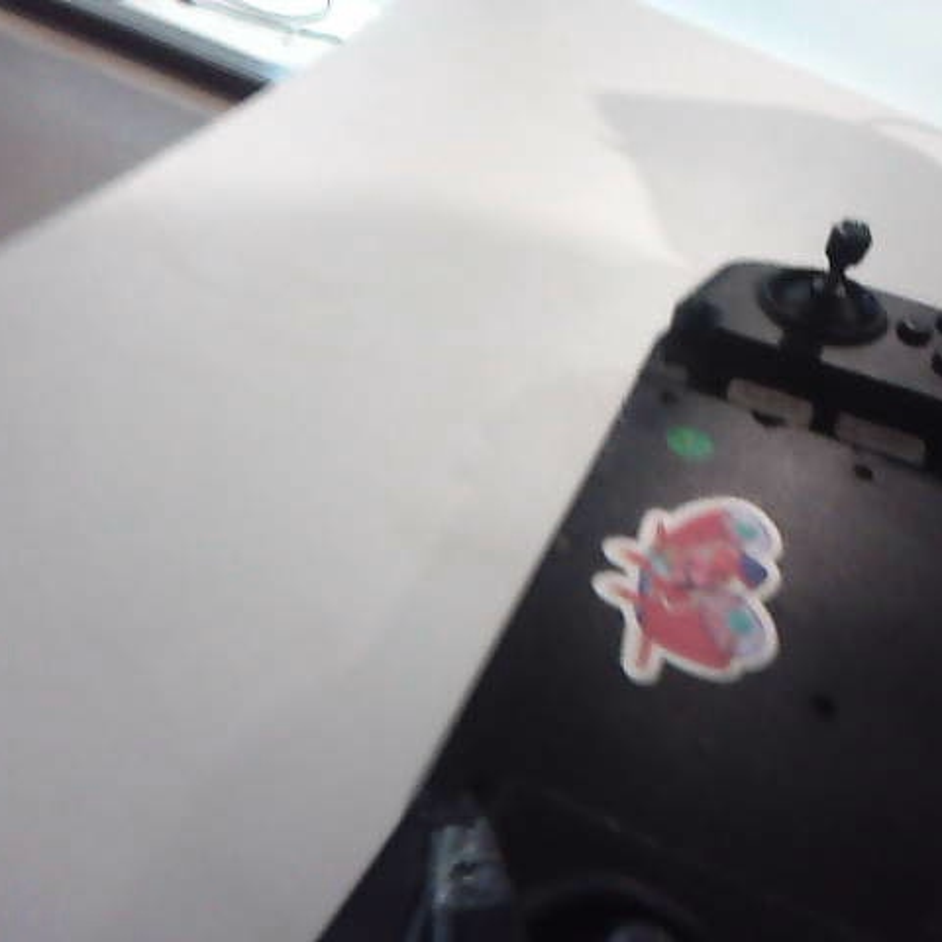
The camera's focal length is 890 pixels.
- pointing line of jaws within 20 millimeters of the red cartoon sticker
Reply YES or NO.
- NO
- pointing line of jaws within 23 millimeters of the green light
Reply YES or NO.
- NO
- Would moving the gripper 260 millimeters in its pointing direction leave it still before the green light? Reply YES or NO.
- NO
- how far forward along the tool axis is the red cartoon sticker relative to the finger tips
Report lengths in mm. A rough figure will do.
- Approx. 75 millimeters
